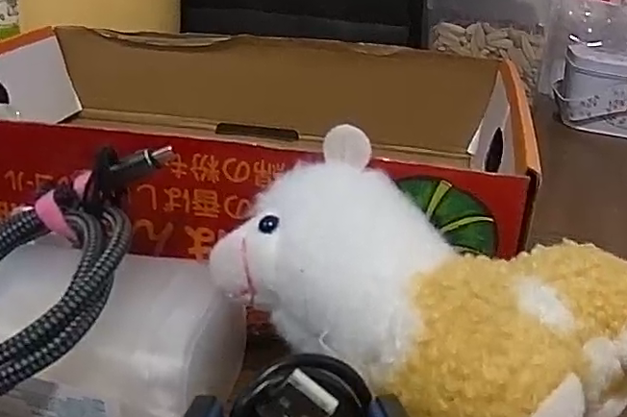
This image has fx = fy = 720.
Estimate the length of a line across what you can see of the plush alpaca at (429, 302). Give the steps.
True span: about 12.3 cm
Edges: (251, 214), (626, 399)
Span in the image = sqrt((626 - 251)^2 + (399 - 214)^2) = 418 px
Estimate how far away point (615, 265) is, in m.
0.196
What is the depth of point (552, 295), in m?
0.176
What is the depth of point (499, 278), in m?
0.178
